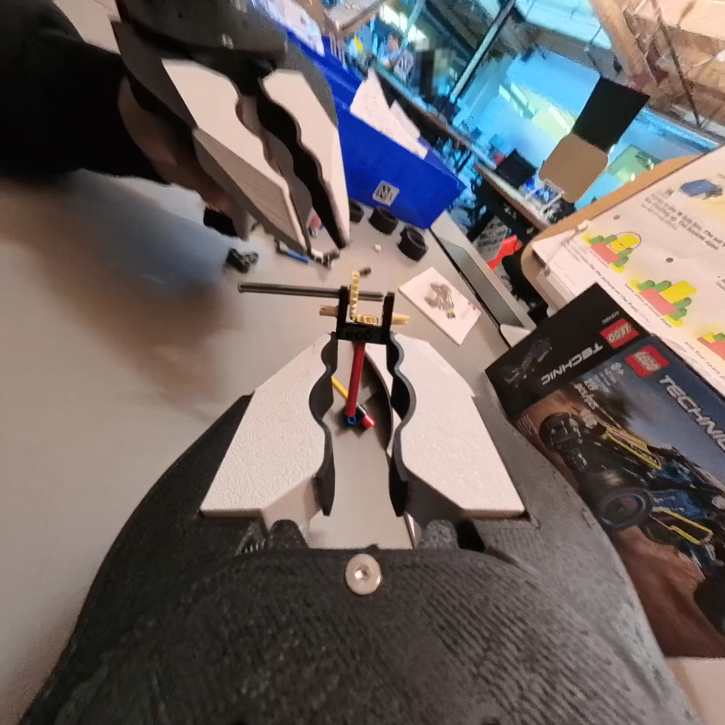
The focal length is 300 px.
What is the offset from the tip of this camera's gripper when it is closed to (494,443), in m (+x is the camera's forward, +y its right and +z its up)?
(-0.075, 0.034, -0.035)

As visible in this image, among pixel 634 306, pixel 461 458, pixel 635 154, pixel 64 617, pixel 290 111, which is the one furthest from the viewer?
pixel 635 154

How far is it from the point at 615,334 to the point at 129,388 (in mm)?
348

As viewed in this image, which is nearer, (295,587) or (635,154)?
(295,587)

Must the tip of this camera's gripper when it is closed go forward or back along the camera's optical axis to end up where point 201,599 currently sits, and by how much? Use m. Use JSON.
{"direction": "back", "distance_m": 0.106}

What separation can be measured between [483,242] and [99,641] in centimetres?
295.1

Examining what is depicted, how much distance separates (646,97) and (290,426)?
6.923 ft

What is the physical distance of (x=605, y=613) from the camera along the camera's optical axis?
1.91 inches

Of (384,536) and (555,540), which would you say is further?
(384,536)

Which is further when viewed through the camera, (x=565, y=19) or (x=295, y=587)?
(x=565, y=19)

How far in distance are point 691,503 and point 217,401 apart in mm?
316

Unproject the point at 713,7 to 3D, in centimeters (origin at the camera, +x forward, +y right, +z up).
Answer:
(368.8, 425.0, 430.1)

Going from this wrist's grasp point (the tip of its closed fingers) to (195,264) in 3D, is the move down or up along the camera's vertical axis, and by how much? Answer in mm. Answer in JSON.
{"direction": "up", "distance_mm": 59}

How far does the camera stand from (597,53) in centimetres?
491.0

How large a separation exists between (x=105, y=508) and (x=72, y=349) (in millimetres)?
83

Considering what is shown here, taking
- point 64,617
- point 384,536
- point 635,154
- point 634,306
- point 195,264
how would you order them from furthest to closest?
point 635,154, point 634,306, point 195,264, point 384,536, point 64,617

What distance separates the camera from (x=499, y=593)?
47 mm

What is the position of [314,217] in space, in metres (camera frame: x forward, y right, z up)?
(0.343, -0.054, 0.163)

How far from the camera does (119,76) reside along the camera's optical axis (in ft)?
0.587

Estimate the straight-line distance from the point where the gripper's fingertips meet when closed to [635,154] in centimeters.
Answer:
704.9

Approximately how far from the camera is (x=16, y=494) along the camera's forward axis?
0.113m

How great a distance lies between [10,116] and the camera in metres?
0.179

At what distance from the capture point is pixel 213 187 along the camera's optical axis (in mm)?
173

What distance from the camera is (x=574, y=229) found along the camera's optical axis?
0.401 metres

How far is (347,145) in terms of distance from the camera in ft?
1.383

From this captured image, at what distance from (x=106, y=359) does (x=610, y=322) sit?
362 millimetres

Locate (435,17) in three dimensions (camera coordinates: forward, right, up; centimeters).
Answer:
(475.5, 113.6, 538.7)
